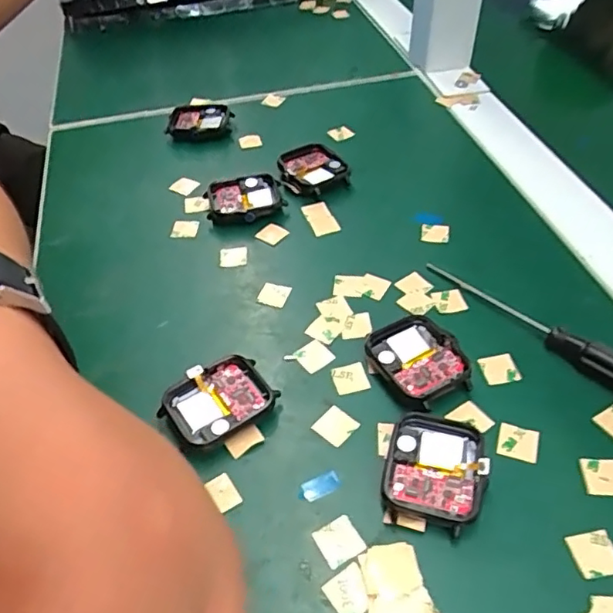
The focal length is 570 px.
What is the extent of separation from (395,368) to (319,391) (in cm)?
3.7

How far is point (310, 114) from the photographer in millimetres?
437

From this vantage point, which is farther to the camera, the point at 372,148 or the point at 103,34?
the point at 103,34

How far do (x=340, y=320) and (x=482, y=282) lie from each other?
0.258 feet

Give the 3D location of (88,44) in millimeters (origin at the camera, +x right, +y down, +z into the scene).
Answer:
(-223, -268, 580)

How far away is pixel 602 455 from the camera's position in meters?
0.235

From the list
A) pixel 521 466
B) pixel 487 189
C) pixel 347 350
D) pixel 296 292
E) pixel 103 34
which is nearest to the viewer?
pixel 521 466

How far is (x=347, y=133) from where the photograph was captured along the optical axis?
0.413 m

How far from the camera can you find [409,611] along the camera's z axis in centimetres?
19.5

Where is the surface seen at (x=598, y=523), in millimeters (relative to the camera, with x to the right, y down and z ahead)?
(111, 82, 216)

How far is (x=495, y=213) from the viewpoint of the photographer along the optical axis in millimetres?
340

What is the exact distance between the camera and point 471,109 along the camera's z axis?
0.436 m

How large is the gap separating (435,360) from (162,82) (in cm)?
44.1

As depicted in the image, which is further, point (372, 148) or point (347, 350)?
point (372, 148)

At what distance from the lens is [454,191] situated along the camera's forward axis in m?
0.357

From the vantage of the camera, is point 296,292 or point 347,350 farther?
point 296,292

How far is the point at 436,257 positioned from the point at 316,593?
0.616 feet

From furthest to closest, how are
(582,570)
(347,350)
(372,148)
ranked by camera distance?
1. (372,148)
2. (347,350)
3. (582,570)

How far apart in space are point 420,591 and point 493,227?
0.683ft

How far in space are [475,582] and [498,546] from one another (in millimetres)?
17

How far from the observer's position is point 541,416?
0.821 ft

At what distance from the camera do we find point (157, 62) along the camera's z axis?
57.0 cm

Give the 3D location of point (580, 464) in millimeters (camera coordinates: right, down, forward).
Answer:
(112, 65, 233)
